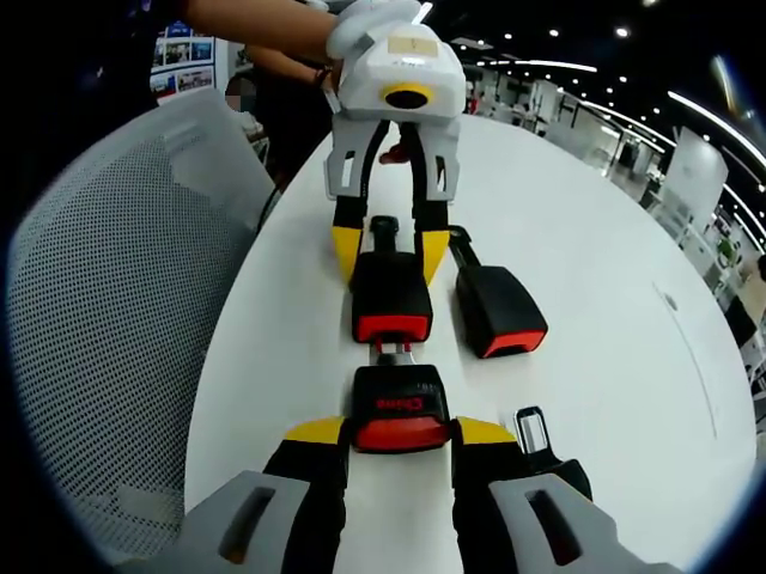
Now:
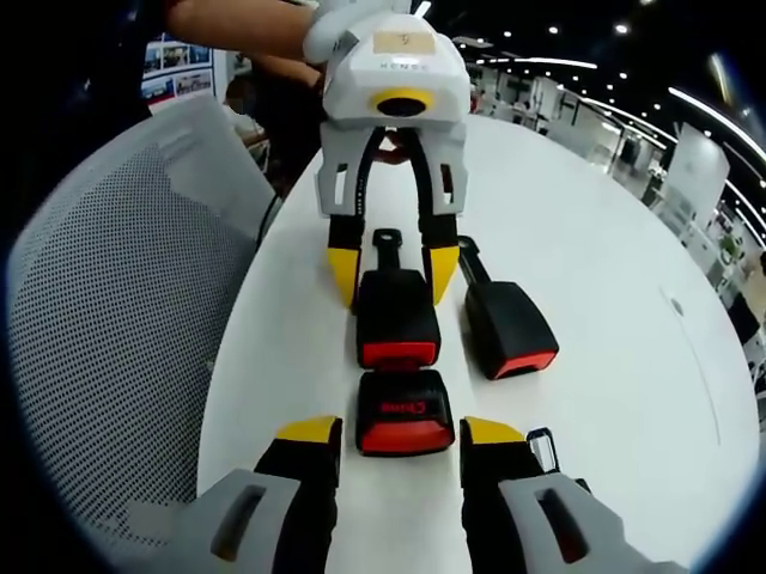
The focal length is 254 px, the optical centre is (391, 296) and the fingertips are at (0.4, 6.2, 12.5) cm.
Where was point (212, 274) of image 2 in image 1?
[209, 263]
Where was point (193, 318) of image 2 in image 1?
[189, 305]
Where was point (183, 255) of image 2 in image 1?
[182, 243]
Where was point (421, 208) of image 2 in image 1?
[416, 196]
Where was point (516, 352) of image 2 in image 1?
[505, 330]
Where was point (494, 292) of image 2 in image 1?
[484, 275]
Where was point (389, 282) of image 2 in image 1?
[386, 262]
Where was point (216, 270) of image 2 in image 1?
[213, 259]
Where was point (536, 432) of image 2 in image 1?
[526, 410]
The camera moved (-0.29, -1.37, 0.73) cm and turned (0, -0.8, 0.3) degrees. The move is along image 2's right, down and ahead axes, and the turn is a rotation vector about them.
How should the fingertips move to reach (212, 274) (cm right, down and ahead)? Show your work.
In image 1: (209, 263)
Lens distortion: too large to triangulate
Depth: about 20.4 cm
Right of the camera: about -17.5 cm
Down from the camera: about -2.1 cm
Offset = (right, down, depth) - fingertips = (-17.5, -2.1, 20.4) - (0.4, 6.2, 12.5) = (-17.9, -8.3, 7.9) cm
Is that point where the fingertips would close? no
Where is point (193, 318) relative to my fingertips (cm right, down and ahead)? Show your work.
In image 1: (189, 305)
Lens distortion: too large to triangulate
Depth: about 17.4 cm
Right of the camera: about -17.5 cm
Down from the camera: about 2.0 cm
Offset = (right, down, depth) - fingertips = (-17.5, 2.0, 17.4) - (0.4, 6.2, 12.5) = (-17.9, -4.2, 4.9) cm
Is that point where the fingertips would close? no
